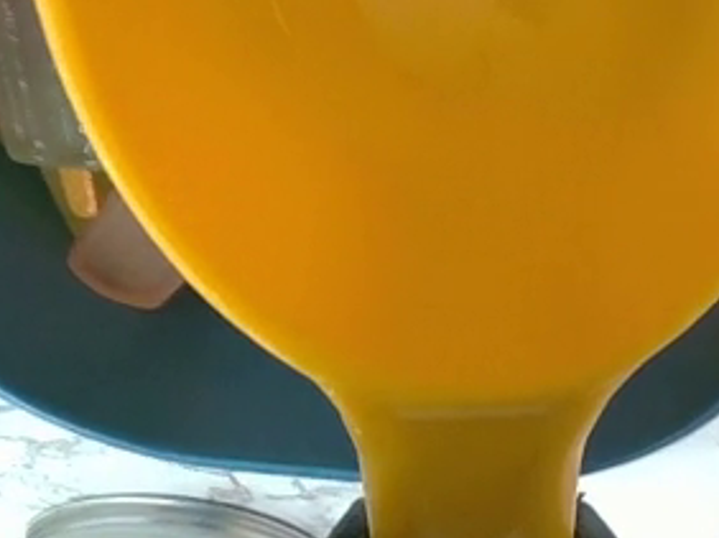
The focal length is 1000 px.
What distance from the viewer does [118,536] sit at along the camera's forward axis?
0.784 feet

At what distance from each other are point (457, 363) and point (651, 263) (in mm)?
19

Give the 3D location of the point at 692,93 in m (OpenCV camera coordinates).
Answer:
(0.027, -0.014, 0.080)

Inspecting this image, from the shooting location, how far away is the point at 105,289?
13.7 cm

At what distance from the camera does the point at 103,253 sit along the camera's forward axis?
134 millimetres

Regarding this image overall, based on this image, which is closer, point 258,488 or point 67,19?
point 67,19

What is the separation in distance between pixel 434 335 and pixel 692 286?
2.3cm

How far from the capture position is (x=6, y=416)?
0.219 metres

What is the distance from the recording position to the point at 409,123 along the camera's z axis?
0.085 metres

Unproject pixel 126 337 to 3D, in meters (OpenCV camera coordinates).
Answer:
(-0.031, 0.010, 0.138)

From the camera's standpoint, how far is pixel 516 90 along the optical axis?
0.083 m

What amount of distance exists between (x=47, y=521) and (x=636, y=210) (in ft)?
0.681

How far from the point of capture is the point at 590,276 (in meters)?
0.085

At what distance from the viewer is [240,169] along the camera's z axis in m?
0.085

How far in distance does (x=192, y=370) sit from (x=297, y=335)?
54 millimetres

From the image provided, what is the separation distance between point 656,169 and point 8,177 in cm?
8.3

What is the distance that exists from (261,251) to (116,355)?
56 millimetres

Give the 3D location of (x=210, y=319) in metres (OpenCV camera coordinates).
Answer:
(-0.021, 0.007, 0.144)

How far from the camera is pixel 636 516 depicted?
231 mm

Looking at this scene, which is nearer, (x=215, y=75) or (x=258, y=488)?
(x=215, y=75)
